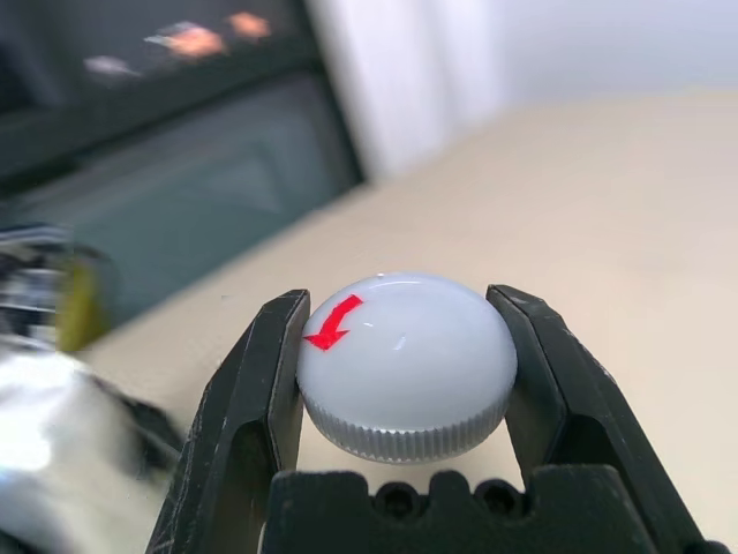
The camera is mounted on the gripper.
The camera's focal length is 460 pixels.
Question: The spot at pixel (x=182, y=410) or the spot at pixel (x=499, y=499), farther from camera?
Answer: the spot at pixel (x=182, y=410)

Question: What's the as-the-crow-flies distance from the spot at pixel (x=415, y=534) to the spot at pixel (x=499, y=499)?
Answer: about 1.5 centimetres

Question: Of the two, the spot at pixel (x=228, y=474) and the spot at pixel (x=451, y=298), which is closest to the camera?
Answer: the spot at pixel (x=228, y=474)

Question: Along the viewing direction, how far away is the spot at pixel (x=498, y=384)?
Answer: about 9.7 centimetres

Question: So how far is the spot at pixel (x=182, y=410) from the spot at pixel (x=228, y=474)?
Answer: about 45.0 centimetres

